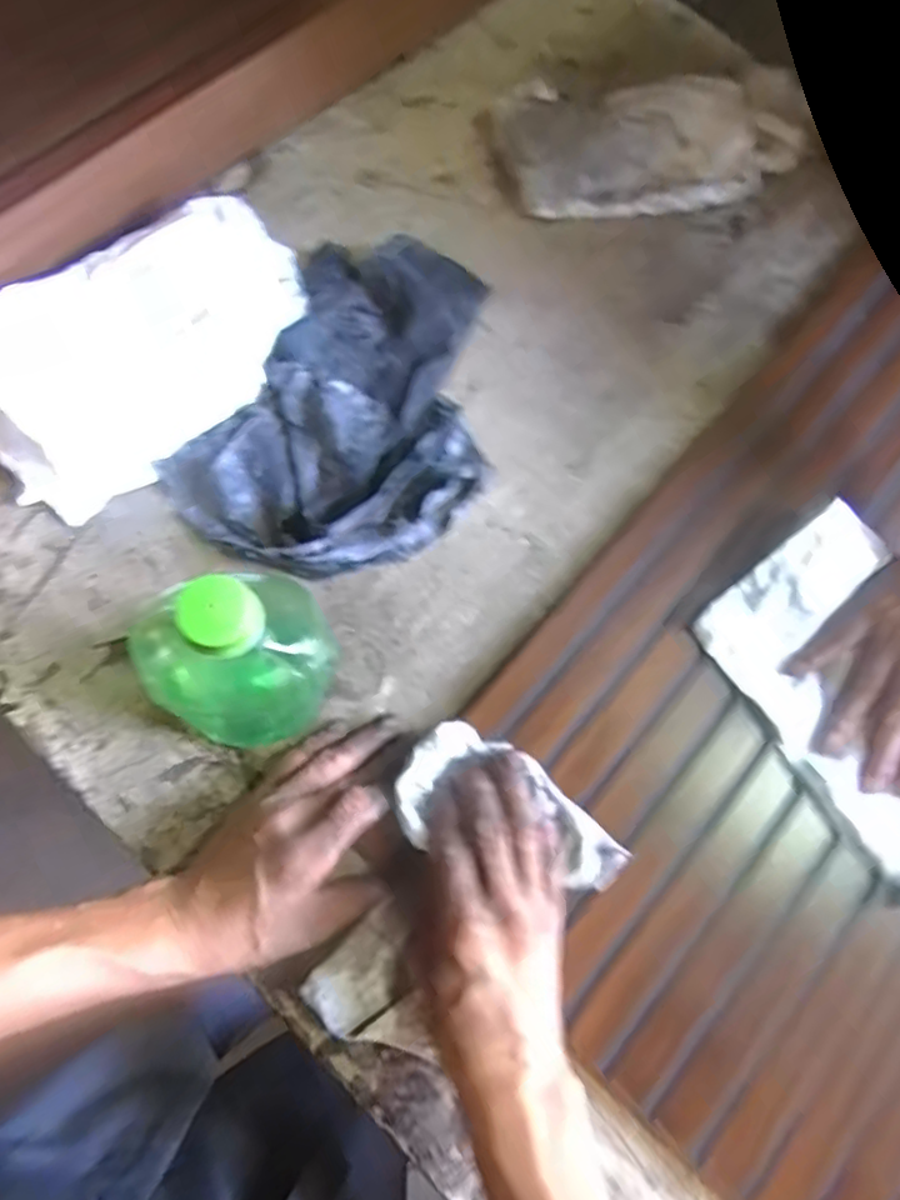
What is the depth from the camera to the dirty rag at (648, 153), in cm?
55.0
